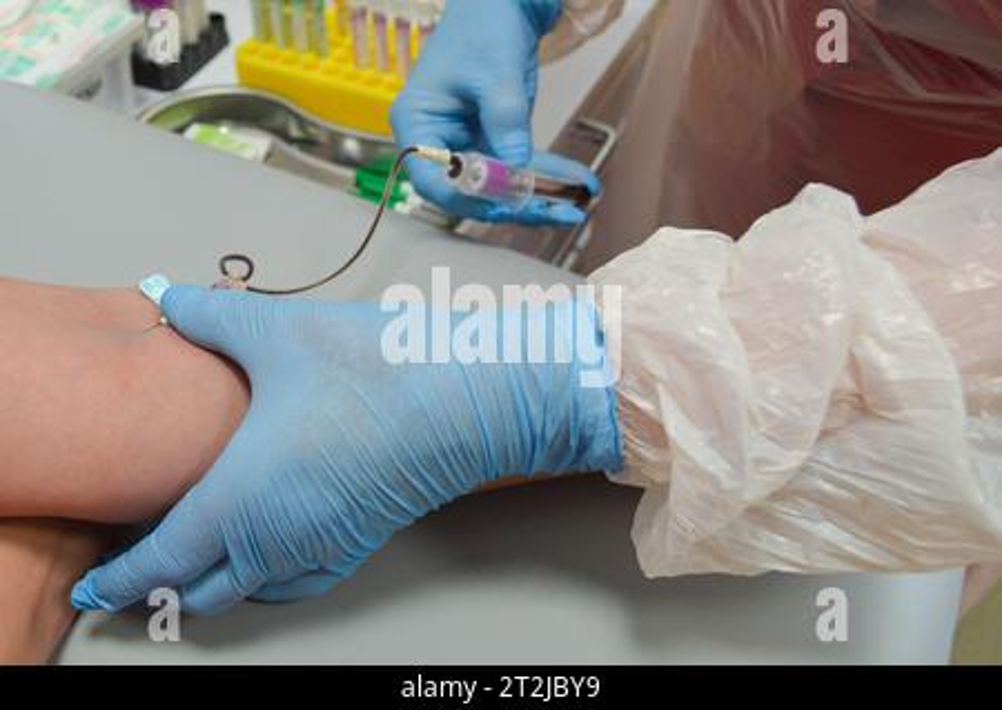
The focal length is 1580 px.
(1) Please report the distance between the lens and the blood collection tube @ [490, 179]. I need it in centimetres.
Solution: 73.5 centimetres
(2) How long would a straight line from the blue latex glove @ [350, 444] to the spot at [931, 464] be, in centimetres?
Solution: 21.3 centimetres
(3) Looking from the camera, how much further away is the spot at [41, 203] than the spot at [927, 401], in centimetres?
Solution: 16.7 centimetres
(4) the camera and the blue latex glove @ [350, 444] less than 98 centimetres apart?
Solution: yes
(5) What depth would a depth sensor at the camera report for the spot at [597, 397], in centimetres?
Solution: 60.0 centimetres
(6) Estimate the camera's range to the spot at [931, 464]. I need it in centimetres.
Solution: 56.6 centimetres
